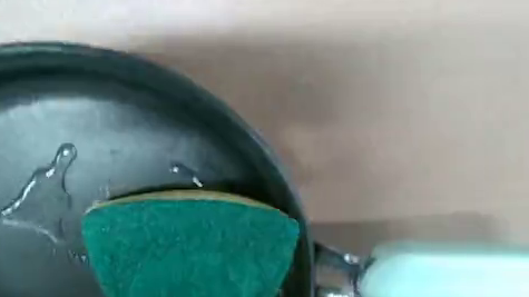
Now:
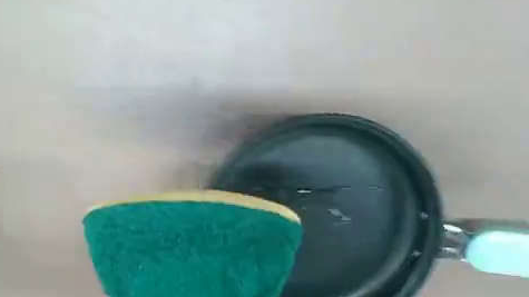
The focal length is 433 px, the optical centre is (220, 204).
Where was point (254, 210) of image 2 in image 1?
moved
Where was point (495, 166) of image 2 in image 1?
[414, 121]
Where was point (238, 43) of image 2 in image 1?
out of view
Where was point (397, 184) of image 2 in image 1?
[231, 175]
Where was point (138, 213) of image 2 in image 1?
moved
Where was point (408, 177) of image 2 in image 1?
[242, 161]
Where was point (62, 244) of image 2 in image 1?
out of view
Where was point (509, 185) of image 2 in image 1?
[444, 153]
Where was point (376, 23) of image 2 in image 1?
out of view
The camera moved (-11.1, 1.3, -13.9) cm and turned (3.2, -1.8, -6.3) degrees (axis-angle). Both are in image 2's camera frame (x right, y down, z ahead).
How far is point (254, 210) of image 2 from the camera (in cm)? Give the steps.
Match in image 1: it moved, so can't triangulate
Depth ≈ 12.8 cm
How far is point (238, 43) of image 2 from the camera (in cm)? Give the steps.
Match in image 1: out of view, so can't triangulate
Depth ≈ 27.4 cm
